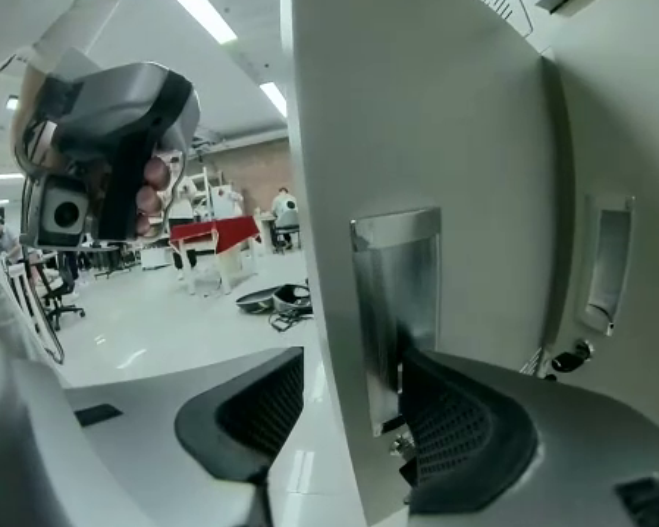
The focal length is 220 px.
- Distance, the point at <245, 267> to the point at <264, 173> (feet)? Answer in JSON.
- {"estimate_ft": 8.6}
- Tell me the distance between the camera and the point at <264, 173>. (in feet) Answer in JSON.
- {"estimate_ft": 15.8}
- Please estimate how far the point at <165, 262> lies from the point at <245, 328>. (in feet) Answer in JSON.
- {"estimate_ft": 12.5}
- how much deeper in the frame is the point at <267, 245> than the point at <454, 206>
(in feet) Answer in JSON.
- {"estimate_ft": 14.6}
